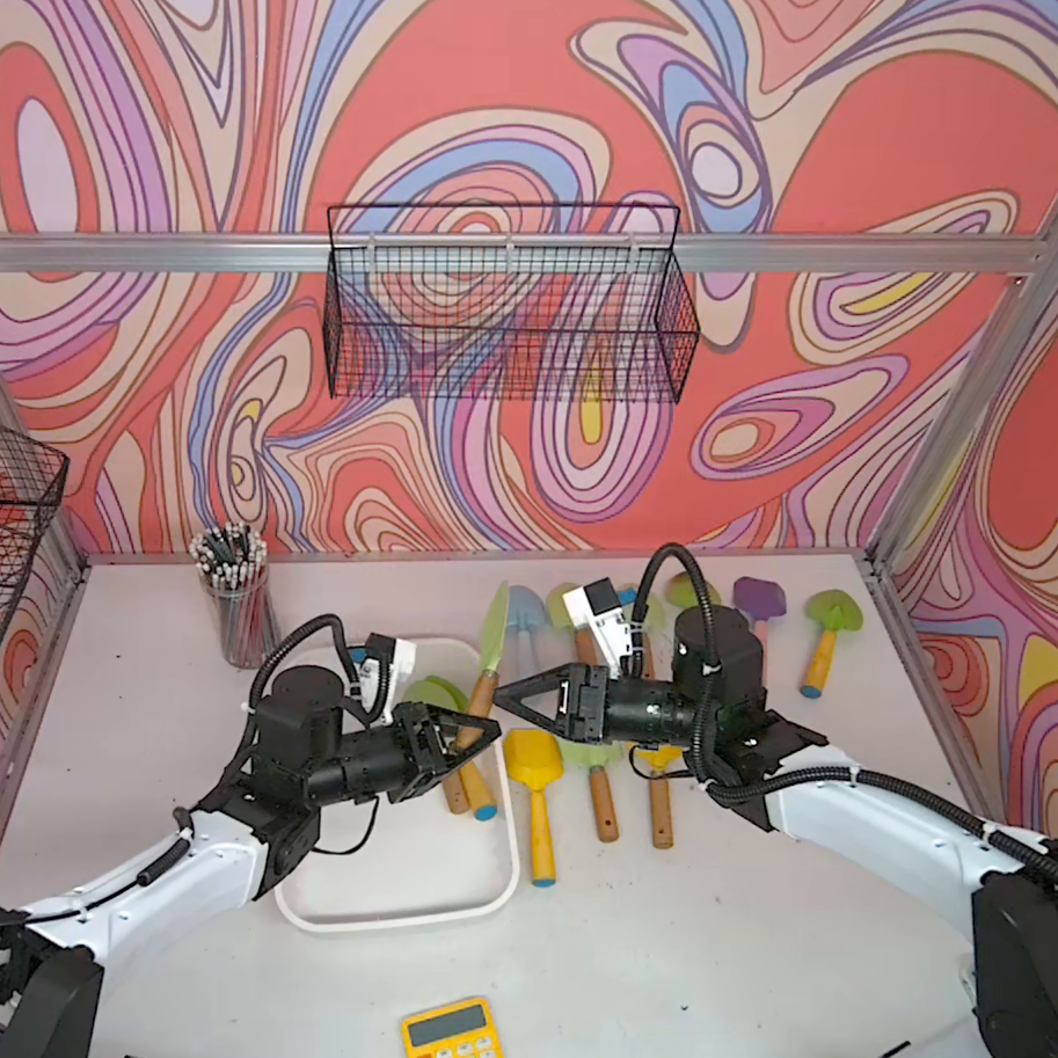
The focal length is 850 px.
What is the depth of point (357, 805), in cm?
73.0
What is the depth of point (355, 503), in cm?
120.1
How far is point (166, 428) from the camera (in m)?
1.10
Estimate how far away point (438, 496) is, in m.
1.19
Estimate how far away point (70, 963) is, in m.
0.44
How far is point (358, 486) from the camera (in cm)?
117.6
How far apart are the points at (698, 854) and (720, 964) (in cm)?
11.8
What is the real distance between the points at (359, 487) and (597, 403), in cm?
33.9
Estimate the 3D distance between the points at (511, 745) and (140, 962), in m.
0.57
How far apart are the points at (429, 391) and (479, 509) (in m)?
0.20
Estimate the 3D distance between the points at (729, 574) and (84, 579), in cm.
92.8
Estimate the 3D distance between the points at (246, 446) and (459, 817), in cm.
56.2
